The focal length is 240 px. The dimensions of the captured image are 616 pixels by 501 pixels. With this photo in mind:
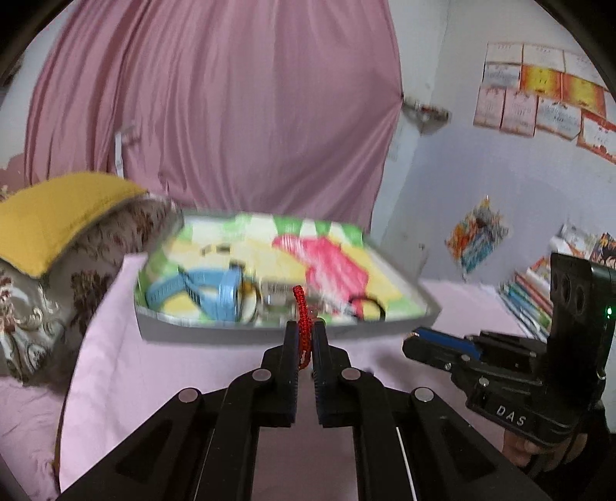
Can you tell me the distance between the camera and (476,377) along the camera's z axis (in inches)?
3.86

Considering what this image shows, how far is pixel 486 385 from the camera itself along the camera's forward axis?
8.7 centimetres

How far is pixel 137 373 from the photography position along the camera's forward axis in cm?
13.8

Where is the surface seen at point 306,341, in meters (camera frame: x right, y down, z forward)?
(0.001, 0.037, 0.117)

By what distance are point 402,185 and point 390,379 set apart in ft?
5.06

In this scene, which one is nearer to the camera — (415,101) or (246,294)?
(246,294)

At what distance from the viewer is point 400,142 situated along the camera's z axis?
128.7 cm

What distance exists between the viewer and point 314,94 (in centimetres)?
98.0

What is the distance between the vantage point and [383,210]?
152.7 centimetres

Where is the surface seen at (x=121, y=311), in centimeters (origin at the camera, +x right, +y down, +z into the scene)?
(-17.7, 4.2, 17.7)

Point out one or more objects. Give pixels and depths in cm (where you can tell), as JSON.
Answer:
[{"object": "red cord bracelet", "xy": [301, 308]}, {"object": "grey tray", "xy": [216, 332], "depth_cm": 17.6}, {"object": "yellow cushion", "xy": [50, 216]}, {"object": "blue watch", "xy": [208, 297], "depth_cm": 19.3}]

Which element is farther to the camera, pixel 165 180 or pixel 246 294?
pixel 165 180

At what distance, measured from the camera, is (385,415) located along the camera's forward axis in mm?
56

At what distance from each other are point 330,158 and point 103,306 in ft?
4.18

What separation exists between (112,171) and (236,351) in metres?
1.33

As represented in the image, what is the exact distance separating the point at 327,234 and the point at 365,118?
3.583 feet

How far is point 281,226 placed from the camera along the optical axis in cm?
40.5

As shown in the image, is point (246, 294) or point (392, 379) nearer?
point (392, 379)
